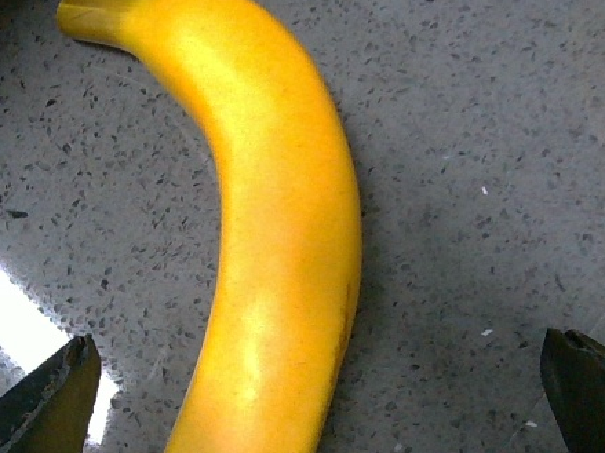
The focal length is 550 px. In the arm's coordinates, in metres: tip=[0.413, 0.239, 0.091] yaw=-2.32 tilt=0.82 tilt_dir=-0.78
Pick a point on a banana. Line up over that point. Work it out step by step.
Banana: pixel (274, 232)
Where the gripper would land: (289, 355)
Gap right in the image ≈ -0.004 m
Gap up in the image ≈ 0.029 m
Image right, in the arm's axes = (cos(yaw), sin(yaw)) = (cos(-2.32), sin(-2.32)) = (-0.681, -0.732)
Image up, in the arm's axes = (-sin(yaw), cos(yaw)) = (0.732, -0.681)
Move = gap right · image right + gap up · image up = -0.004 · (-0.681, -0.732) + 0.029 · (0.732, -0.681) = (0.024, -0.017) m
Goal = tip + move = (0.413, 0.239) + (0.024, -0.017) = (0.437, 0.222) m
Distance to move = √(0.024² + (-0.017)²) = 0.029 m
Lined up before the move (within 0.02 m)? 0.029 ≥ 0.02, so no
